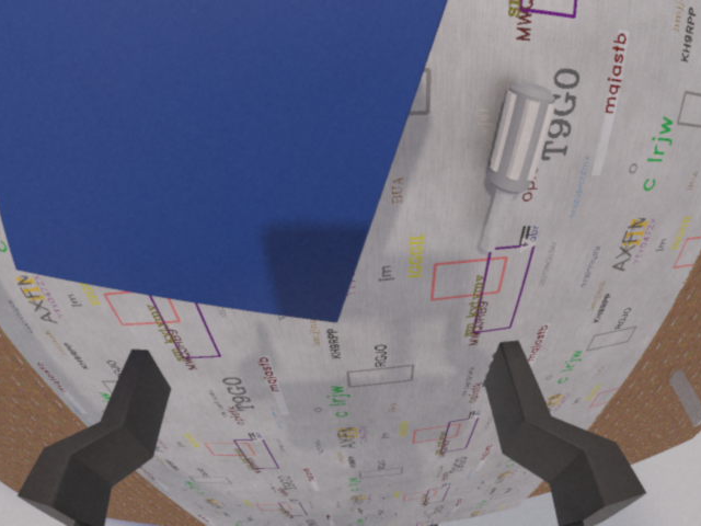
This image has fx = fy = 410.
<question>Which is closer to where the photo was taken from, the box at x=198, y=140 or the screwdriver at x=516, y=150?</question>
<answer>the box</answer>
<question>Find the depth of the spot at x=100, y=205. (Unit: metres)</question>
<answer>0.104 metres</answer>
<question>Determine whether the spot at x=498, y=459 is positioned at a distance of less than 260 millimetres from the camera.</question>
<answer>no</answer>
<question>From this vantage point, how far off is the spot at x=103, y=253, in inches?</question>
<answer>4.5 inches</answer>
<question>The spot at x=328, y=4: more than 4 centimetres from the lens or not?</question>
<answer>yes</answer>
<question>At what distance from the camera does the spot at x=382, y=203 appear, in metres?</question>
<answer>0.223 metres</answer>
